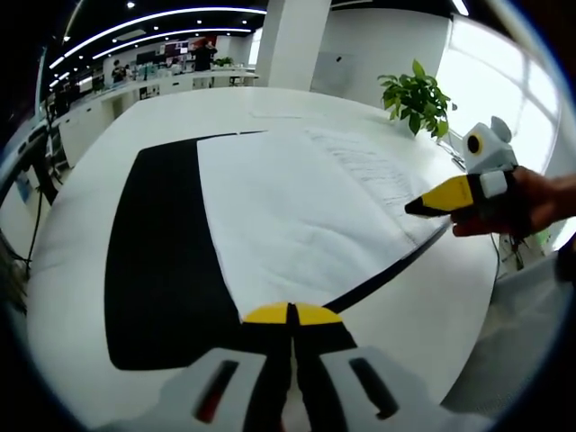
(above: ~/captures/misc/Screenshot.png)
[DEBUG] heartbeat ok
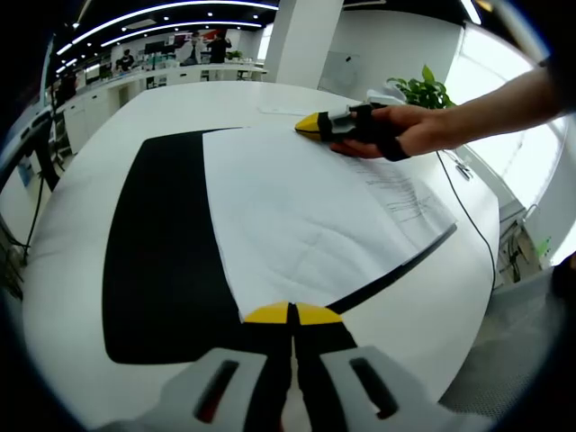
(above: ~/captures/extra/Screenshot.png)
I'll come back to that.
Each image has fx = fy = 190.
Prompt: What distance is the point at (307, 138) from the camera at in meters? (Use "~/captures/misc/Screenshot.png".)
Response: Maybe 0.324 m.

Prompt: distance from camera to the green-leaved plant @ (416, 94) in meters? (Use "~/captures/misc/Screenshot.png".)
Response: It's 0.570 m away.

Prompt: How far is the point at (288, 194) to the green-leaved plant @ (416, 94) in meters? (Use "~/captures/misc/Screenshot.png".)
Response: ~0.847 m

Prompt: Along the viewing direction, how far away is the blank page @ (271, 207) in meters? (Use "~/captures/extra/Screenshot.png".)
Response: I'd say 0.182 m.

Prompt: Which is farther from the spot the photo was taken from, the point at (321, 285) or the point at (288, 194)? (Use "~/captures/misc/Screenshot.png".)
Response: The point at (288, 194) sits farther back.

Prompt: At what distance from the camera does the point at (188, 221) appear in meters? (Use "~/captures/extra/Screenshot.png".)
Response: The depth is 0.153 m.

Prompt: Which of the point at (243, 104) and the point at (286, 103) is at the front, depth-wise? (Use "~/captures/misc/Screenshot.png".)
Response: The point at (243, 104) is closer to the camera.

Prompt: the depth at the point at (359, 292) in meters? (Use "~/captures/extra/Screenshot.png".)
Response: Maybe 0.143 m.

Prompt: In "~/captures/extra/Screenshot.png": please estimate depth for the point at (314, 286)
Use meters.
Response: Looks like 0.134 m.

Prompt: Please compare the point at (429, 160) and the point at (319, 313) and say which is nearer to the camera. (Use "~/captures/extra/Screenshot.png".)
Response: Closer: the point at (319, 313)

